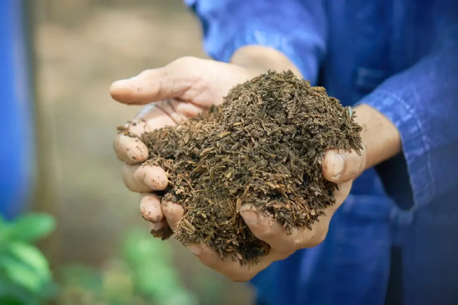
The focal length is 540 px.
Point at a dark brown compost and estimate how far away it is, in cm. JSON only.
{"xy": [253, 160], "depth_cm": 41.9}
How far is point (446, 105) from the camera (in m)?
0.489
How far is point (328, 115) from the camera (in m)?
0.427
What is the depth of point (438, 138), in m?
0.500
